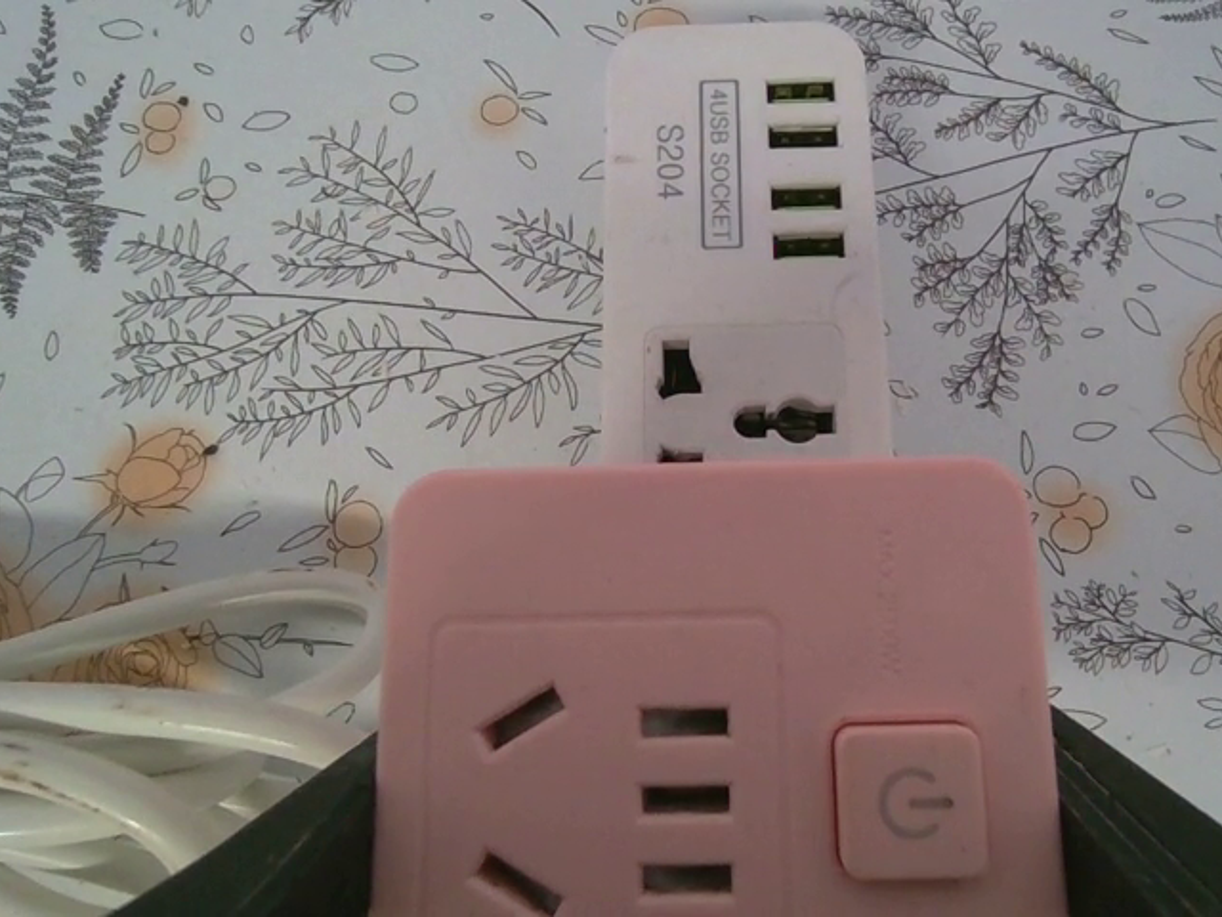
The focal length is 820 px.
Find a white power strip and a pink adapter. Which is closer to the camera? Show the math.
White power strip: pixel (745, 354), depth ≈ 14.1 cm
Pink adapter: pixel (716, 715), depth ≈ 7.1 cm
Comparison: 7.1 < 14.1
Answer: pink adapter
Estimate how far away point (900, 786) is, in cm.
6.9
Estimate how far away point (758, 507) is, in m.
0.074
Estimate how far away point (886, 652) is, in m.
0.071
